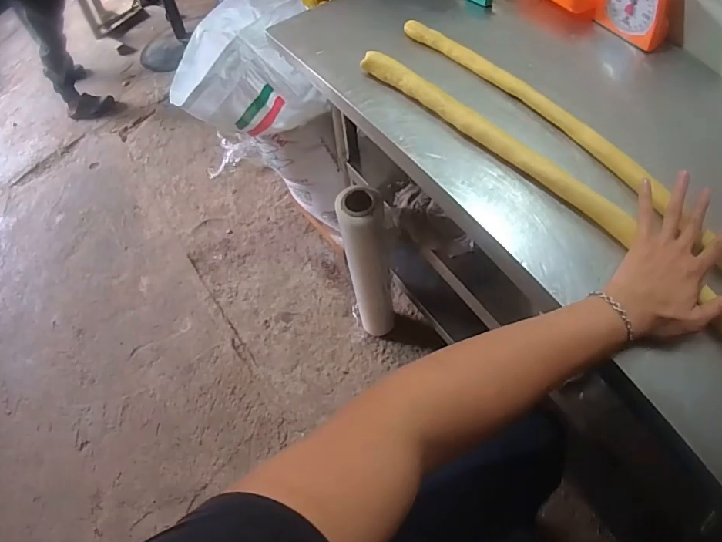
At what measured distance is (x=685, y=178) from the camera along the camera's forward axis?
0.43 metres

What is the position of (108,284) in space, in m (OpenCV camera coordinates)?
(-0.821, 0.047, 1.384)

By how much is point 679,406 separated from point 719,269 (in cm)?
18.6

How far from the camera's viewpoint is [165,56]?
6.617 feet

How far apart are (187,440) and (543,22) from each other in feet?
4.08

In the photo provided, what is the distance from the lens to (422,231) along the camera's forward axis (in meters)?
0.87

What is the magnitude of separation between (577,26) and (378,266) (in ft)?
1.98

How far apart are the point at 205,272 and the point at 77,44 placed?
214.5 centimetres

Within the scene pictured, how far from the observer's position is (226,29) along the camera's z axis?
92.8 cm

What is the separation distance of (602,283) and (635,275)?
46 mm

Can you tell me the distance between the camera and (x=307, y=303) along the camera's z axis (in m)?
1.32

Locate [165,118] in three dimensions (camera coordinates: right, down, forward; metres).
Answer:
(-0.820, -0.627, 1.780)

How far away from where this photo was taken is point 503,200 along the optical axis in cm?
51.1

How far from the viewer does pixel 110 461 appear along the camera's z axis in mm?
1091

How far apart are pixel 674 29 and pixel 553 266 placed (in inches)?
23.39

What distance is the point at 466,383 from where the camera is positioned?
0.36 m

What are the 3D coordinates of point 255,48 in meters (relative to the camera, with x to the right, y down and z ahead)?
(-0.201, -0.410, 0.797)

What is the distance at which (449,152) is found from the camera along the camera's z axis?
0.55m
